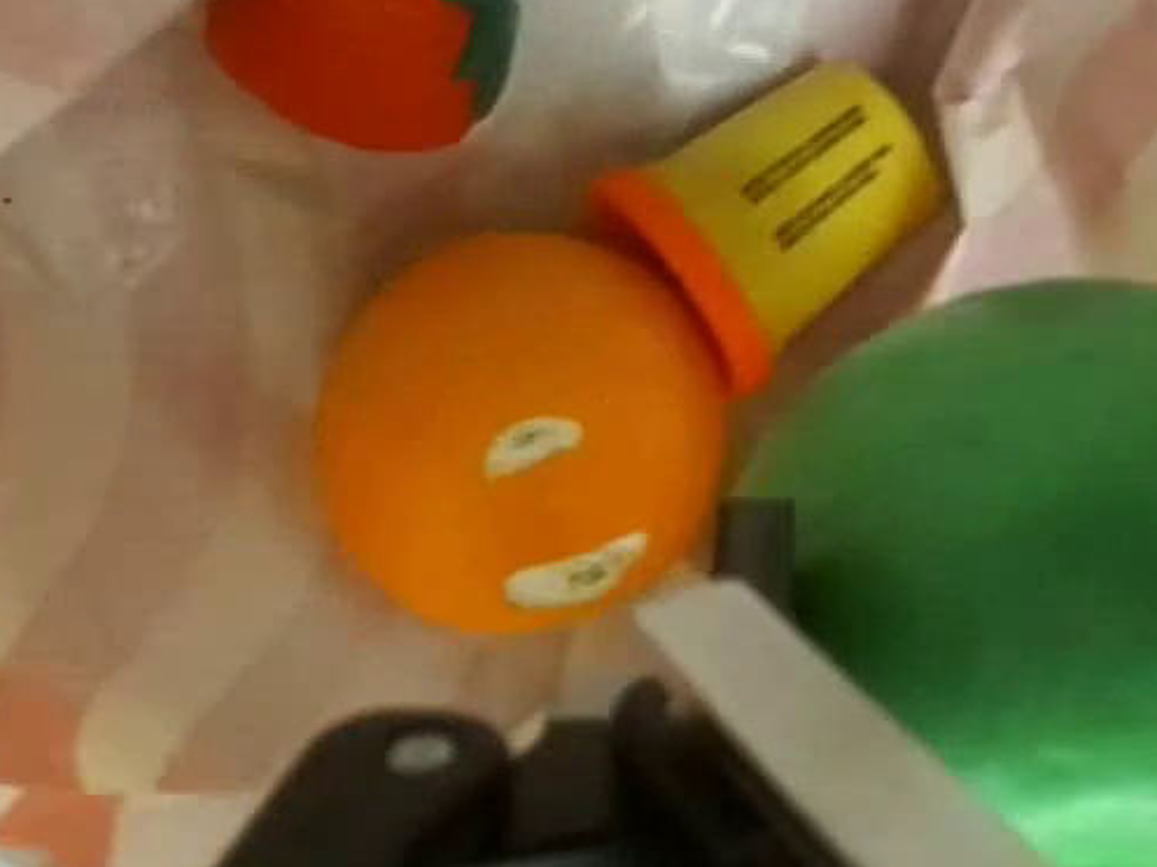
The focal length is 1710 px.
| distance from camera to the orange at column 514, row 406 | 0.31 meters |
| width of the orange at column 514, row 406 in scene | 0.08 meters |
